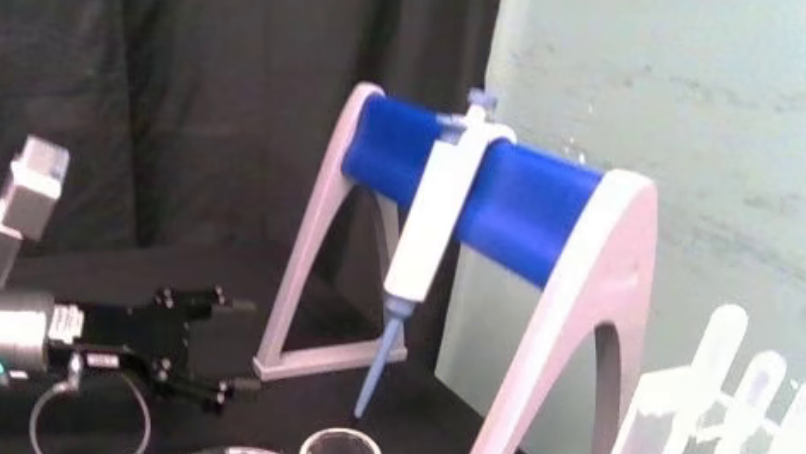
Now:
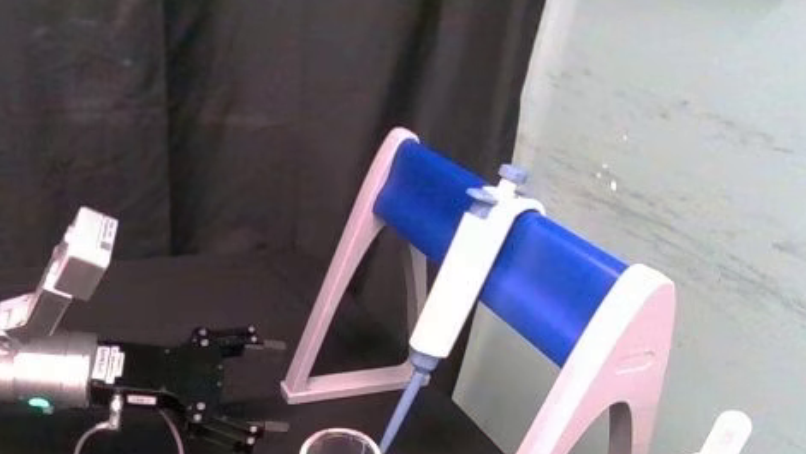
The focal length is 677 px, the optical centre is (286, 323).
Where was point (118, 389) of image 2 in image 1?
[77, 348]
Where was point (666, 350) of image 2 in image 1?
[650, 265]
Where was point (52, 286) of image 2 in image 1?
out of view
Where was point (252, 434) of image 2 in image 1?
[221, 392]
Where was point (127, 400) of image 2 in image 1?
[87, 361]
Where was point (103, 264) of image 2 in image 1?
[53, 195]
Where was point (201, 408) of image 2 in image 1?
[166, 366]
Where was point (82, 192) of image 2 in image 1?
hidden
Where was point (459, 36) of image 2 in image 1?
[421, 19]
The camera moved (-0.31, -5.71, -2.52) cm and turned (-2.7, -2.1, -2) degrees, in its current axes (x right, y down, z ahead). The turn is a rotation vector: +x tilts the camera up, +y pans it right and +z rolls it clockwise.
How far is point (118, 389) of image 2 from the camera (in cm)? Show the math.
Same point in image 1: (77, 348)
Lens distortion: small
Corrected for the turn = (77, 348) rotated by (2.7, 2.1, 2) degrees = (104, 309)
Shift in y = 309 - 389 = -80 px
Pixels from centre = 309 - 323 = -14 px
Depth = (focal length × move down - pixels from centre × move ahead) / shift = (677 × (-5.71) - (-14) × (-2.52)) / (-80) = (-3865.67 - 35.28) / (-80) = -3900.95 / (-80) = 48.8 cm
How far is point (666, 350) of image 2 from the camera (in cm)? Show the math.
Same point in image 1: (650, 265)
Lens distortion: small
Corrected for the turn = (650, 265) rotated by (2.7, 2.1, 2) degrees = (687, 245)
Shift in y = 245 - 350 = -105 px
Pixels from centre = 245 - 323 = -78 px
Depth = (focal length × move down - pixels from centre × move ahead) / shift = (677 × (-5.71) - (-78) × (-2.52)) / (-105) = (-3865.67 - 196.56) / (-105) = -4062.23 / (-105) = 38.7 cm
